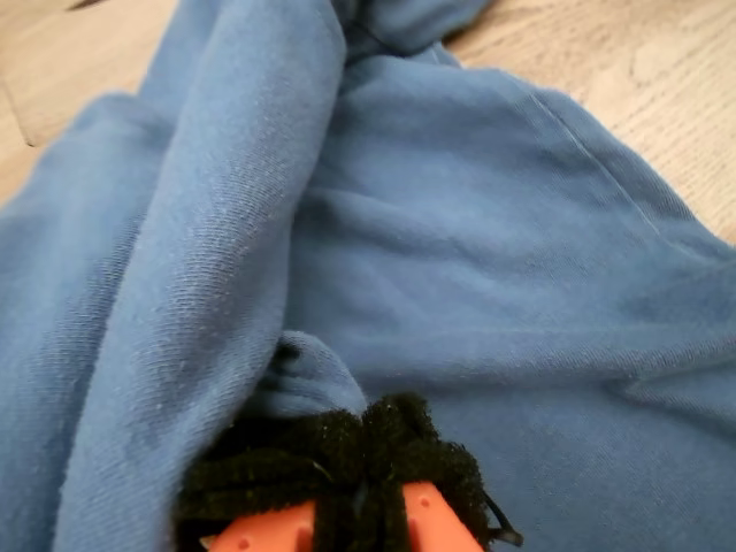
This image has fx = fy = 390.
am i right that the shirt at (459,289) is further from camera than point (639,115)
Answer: no
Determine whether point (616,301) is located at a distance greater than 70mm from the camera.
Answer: yes
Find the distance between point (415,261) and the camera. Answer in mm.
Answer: about 135mm
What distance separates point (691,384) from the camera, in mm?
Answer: about 112mm
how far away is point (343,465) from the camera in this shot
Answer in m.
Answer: about 0.084m
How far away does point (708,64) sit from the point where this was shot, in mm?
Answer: about 157mm
